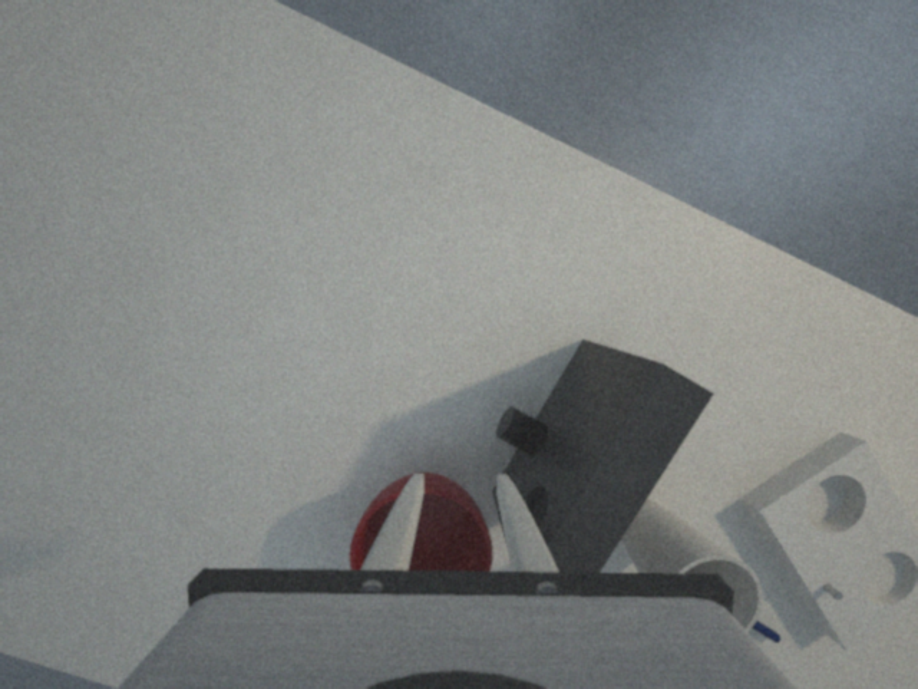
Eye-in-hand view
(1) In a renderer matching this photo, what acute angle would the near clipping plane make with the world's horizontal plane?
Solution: 8 degrees.
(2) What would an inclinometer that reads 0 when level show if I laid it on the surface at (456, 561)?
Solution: 72 degrees.
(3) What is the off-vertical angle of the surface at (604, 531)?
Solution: 90 degrees.
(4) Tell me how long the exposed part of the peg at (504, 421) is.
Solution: 1.2 in.
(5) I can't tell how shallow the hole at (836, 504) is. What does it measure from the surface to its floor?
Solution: 0.7 in.
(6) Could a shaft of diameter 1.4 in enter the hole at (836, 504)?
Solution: Yes.
